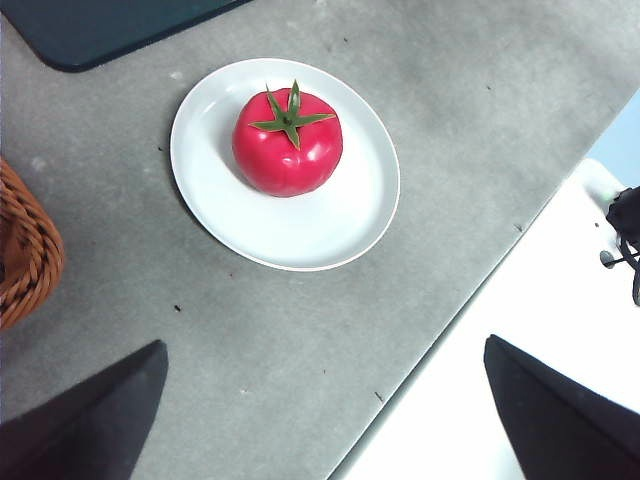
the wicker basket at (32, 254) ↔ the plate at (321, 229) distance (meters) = 0.20
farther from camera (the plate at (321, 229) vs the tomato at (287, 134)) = plate
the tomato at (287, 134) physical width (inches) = 3
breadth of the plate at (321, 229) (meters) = 0.19
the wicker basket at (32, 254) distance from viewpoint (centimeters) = 23
